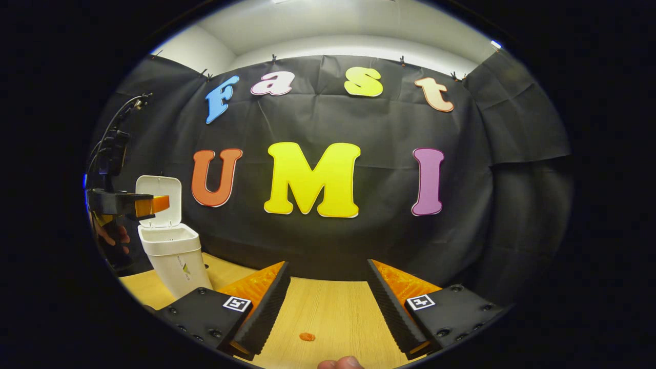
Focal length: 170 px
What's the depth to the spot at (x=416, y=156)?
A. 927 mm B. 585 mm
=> B. 585 mm
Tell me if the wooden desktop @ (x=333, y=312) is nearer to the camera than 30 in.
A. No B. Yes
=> B. Yes
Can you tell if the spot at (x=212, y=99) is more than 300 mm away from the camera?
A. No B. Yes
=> B. Yes
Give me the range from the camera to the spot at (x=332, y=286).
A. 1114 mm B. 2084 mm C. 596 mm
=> C. 596 mm
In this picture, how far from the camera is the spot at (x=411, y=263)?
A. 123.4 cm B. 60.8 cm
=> B. 60.8 cm
